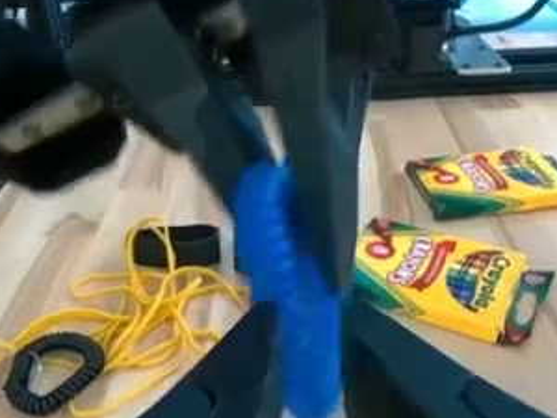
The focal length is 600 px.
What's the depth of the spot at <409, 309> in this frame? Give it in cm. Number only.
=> 32.9
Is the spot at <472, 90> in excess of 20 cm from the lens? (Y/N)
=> Y
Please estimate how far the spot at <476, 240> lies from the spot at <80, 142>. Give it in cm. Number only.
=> 27.3
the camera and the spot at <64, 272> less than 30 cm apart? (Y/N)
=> N
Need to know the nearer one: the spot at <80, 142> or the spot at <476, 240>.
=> spot at <80, 142>
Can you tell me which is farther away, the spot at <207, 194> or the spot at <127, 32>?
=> spot at <207, 194>
